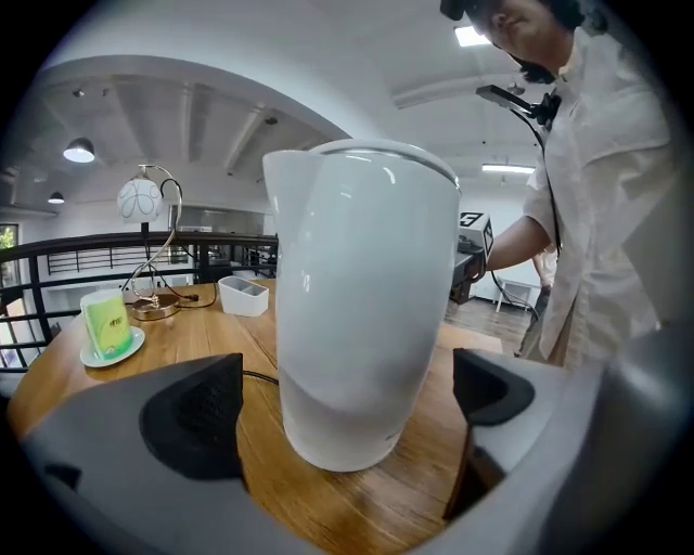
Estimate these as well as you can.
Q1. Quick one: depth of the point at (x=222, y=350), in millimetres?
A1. 245

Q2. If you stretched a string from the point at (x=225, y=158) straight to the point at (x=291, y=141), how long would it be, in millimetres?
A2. 2353

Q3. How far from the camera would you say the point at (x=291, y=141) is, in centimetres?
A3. 324.7

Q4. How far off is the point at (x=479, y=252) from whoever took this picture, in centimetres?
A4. 22.7

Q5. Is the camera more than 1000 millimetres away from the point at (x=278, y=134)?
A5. yep

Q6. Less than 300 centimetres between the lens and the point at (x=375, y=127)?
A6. yep

